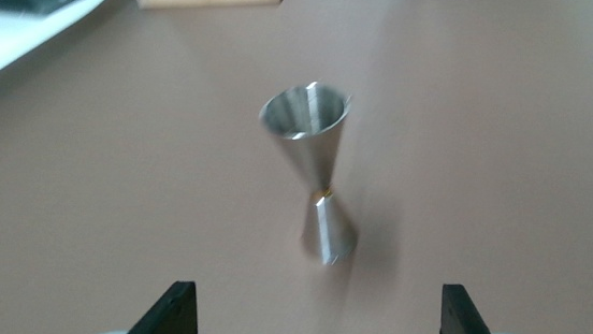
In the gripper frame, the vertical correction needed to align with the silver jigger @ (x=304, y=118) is 6.4 centimeters up.
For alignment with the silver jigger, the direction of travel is left.
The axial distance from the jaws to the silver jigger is 8.2 centimeters.
